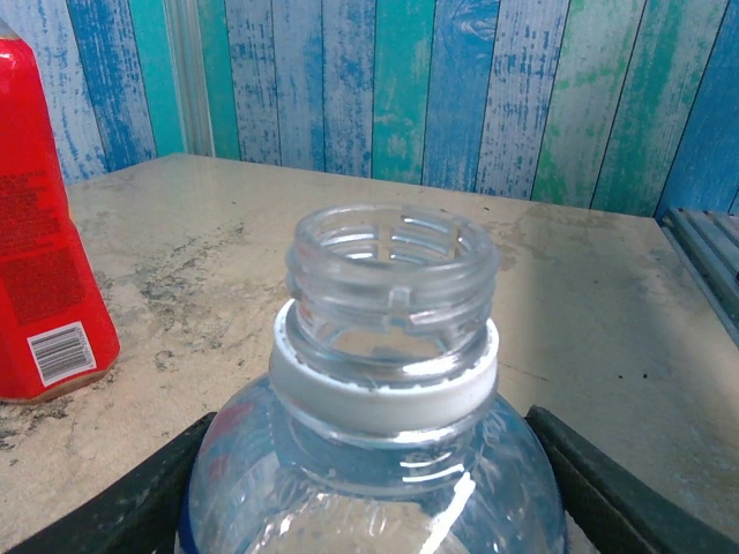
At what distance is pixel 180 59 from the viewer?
71.0 cm

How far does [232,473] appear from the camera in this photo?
7.5 centimetres

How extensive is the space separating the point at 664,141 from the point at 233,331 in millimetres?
570

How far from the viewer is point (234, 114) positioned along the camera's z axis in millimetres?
752

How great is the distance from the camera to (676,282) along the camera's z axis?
399 mm

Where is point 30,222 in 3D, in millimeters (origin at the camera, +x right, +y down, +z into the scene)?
(-156, -25, 204)

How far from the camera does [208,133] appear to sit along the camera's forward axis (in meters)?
0.77

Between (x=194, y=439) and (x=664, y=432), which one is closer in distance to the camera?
(x=194, y=439)

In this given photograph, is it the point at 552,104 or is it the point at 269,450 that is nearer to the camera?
the point at 269,450

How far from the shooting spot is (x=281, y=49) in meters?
0.68

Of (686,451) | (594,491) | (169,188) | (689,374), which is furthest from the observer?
(169,188)

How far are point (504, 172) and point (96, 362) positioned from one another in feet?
1.84

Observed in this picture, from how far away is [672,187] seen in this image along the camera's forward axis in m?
0.58

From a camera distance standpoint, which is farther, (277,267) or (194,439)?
(277,267)

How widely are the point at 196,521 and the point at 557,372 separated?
0.26 meters

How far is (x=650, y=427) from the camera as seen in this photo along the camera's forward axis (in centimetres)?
24.2

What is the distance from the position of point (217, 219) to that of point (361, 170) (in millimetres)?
297

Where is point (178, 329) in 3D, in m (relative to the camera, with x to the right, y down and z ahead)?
(-0.131, 0.035, 0.304)

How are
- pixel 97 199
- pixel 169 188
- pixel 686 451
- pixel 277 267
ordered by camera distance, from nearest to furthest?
pixel 686 451 → pixel 277 267 → pixel 97 199 → pixel 169 188

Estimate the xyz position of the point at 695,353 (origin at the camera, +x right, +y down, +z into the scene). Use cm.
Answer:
(22.1, 5.2, 30.5)

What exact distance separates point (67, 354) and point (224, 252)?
19.0 cm

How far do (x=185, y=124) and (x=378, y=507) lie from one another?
81.0 cm

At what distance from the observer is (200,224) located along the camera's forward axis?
0.47m
